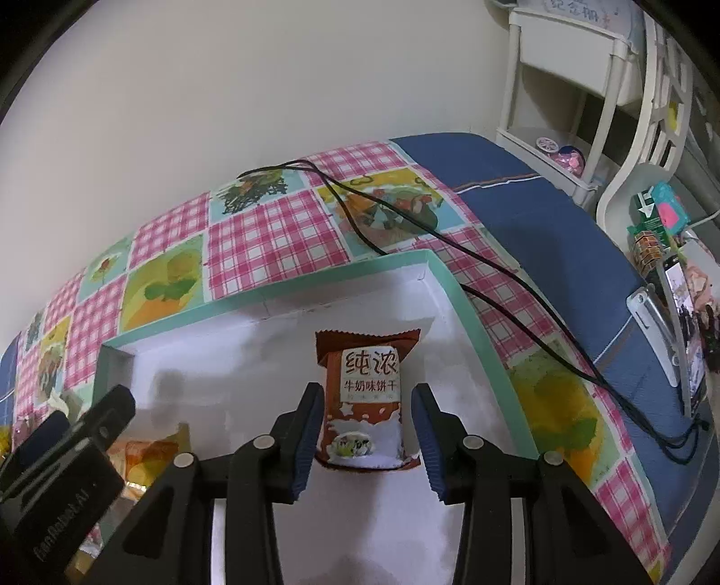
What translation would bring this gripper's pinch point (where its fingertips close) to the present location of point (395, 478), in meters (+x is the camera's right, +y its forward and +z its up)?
(0.016, 0.007, -0.054)

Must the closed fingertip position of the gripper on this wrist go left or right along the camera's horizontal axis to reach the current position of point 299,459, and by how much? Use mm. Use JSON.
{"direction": "left", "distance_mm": 21}

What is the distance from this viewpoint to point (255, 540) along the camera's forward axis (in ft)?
0.135

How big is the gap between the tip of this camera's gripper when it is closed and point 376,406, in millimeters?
12

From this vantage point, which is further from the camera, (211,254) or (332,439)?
(211,254)

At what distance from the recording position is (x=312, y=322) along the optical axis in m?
0.192

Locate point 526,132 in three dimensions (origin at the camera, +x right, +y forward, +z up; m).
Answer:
(0.345, 0.422, 0.395)

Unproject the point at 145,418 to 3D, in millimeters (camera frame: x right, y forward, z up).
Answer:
(-172, 156, -79)

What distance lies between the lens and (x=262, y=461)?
0.068 metres

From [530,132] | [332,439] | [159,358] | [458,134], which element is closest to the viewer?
[332,439]

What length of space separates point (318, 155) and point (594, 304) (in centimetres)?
36.9

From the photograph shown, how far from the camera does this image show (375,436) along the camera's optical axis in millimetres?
127

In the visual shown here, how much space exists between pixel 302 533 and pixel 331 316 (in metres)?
0.145

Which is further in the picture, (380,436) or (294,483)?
(380,436)

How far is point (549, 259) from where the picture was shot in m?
0.220

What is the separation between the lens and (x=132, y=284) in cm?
22.8

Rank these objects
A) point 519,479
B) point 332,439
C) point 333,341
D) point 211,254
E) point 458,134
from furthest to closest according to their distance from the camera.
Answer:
1. point 458,134
2. point 211,254
3. point 333,341
4. point 332,439
5. point 519,479

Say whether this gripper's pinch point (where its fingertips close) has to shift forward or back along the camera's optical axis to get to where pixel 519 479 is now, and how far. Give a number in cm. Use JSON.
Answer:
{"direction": "back", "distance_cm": 6.9}

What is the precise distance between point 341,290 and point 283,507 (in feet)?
0.489

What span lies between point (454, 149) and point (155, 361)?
0.443m

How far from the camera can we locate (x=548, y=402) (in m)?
0.153

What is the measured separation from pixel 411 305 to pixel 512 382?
8.9 centimetres

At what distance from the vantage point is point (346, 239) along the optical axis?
233 millimetres

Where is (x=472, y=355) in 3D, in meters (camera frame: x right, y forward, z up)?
(0.067, 0.163, -0.024)

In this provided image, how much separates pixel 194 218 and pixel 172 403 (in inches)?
8.73

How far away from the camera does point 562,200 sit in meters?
0.277

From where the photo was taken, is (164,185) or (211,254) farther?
(164,185)
